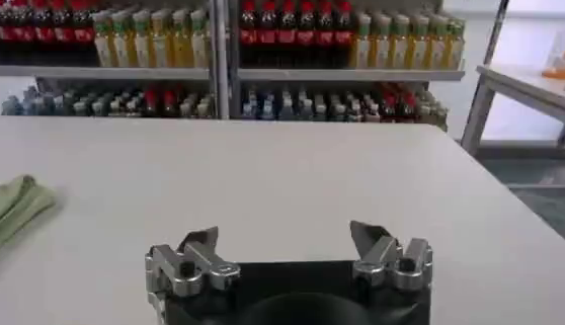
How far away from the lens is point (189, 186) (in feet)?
1.439

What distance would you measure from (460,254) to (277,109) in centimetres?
115.3

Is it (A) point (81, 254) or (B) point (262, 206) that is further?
(B) point (262, 206)

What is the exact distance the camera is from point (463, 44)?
1.284 meters

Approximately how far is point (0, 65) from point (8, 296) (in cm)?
138.1

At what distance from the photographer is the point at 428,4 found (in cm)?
153.9

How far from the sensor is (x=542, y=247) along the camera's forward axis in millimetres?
349

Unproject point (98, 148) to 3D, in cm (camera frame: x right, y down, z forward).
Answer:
(-29.3, -2.3, 52.8)

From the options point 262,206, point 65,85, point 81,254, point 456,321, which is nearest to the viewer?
point 456,321

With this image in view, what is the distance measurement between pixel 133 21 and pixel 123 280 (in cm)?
123.0

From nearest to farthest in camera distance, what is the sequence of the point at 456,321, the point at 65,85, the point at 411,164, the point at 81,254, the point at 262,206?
the point at 456,321
the point at 81,254
the point at 262,206
the point at 411,164
the point at 65,85

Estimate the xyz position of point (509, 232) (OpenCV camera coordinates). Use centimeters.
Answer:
(25.1, 7.7, 37.0)

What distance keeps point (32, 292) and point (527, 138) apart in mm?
2683

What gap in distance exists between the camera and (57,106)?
133.7cm

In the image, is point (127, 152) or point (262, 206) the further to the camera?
point (127, 152)

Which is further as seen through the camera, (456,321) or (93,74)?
(93,74)

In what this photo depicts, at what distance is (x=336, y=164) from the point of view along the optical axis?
0.501 metres

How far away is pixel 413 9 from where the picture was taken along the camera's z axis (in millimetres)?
1539

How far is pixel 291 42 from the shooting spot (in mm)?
1279

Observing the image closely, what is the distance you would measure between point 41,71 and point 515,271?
1.544 metres

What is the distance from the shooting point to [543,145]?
2.232 metres

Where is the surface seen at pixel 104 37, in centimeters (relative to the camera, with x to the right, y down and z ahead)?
(-67.0, -46.9, 124.6)

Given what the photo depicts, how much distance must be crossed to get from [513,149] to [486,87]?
4.404 feet
